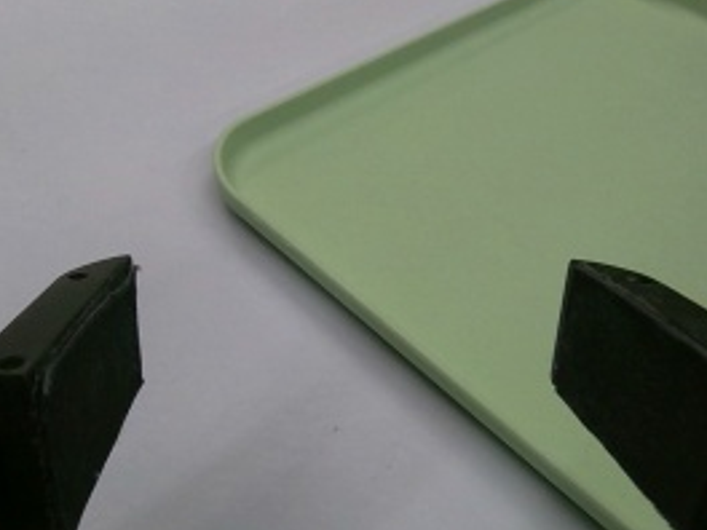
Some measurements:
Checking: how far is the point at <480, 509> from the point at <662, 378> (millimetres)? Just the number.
100
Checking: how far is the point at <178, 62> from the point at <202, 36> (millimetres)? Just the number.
29
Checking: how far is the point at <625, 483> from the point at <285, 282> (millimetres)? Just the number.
122
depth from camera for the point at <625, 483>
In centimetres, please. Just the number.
17.9
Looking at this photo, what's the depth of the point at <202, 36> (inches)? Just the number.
11.7
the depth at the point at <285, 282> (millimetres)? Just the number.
204
